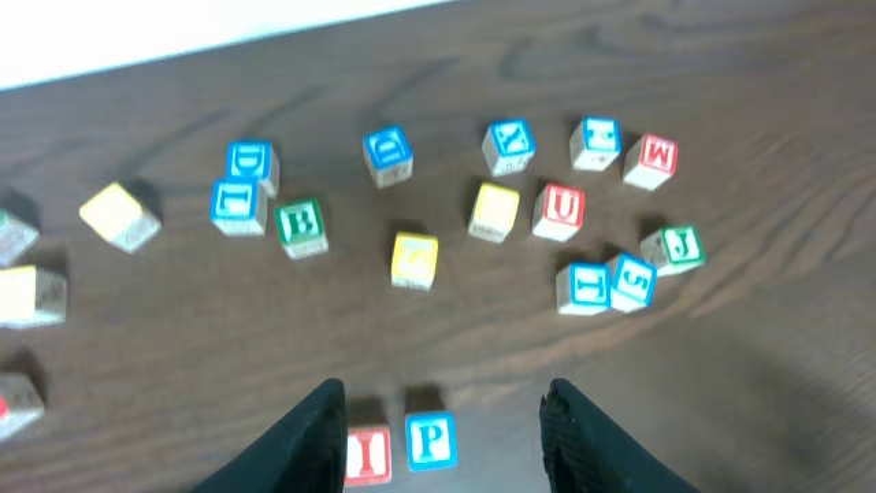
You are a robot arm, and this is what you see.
Operator: Measuring each object's horizontal distance from the right edge of the image, which is farther, the yellow-edged cube at (126, 225) or the green block at (299, 214)?
Robot: the yellow-edged cube
Operator: If the aim is to nudge the green block at (299, 214) so it ends up further from the yellow-edged cube at (126, 225), should the gripper contact the green block at (299, 214) on its left or right side from the camera's perspective?
Robot: left
Operator: With y measured downward from the top of the image, whose center has the lower y number, the green block at (299, 214) or the blue cube at (430, 429)?
Robot: the green block
